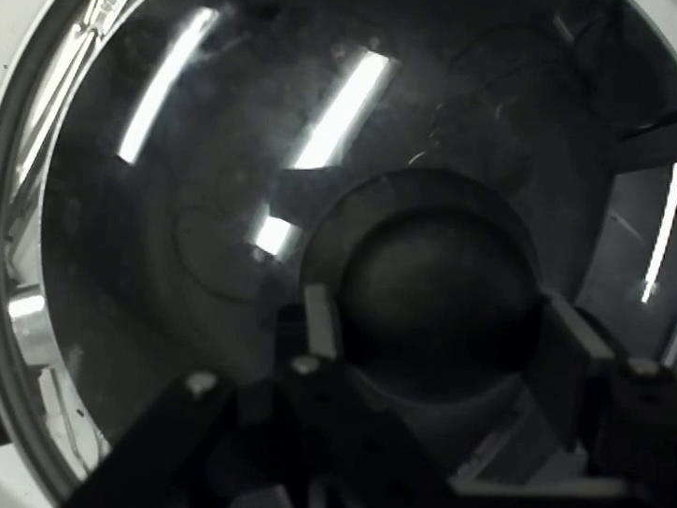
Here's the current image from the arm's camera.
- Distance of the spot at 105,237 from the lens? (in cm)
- around 20.5 centimeters
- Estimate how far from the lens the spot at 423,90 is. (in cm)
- around 20.5 centimeters
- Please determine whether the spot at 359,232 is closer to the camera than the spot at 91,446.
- yes
